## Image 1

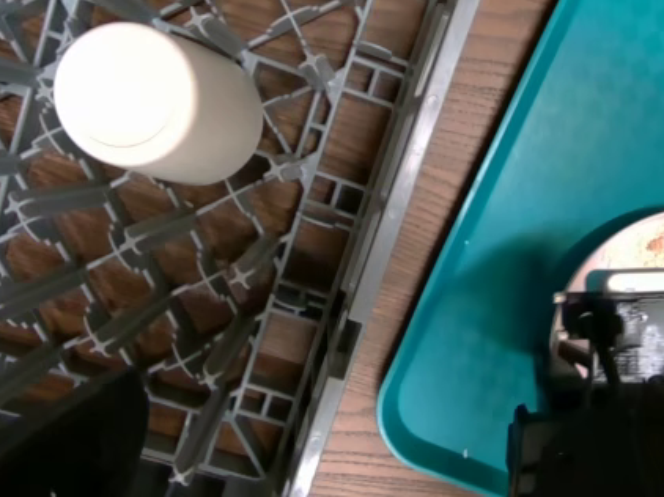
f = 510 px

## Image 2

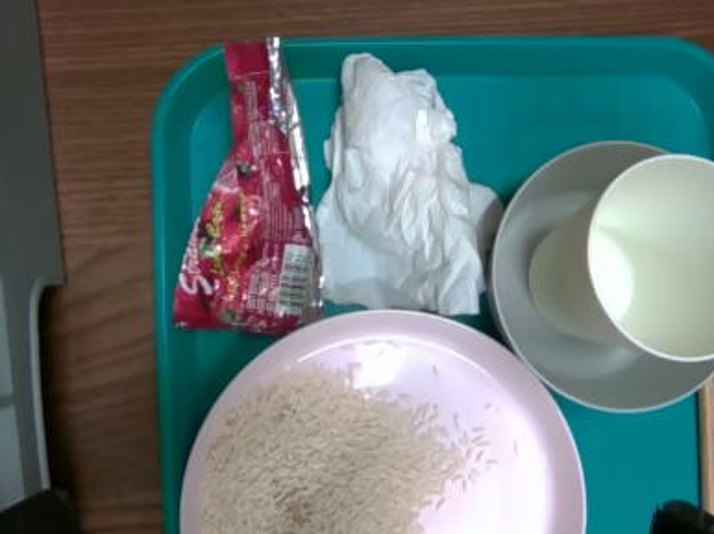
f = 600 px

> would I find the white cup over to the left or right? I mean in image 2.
right
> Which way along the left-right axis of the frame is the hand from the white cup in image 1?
right
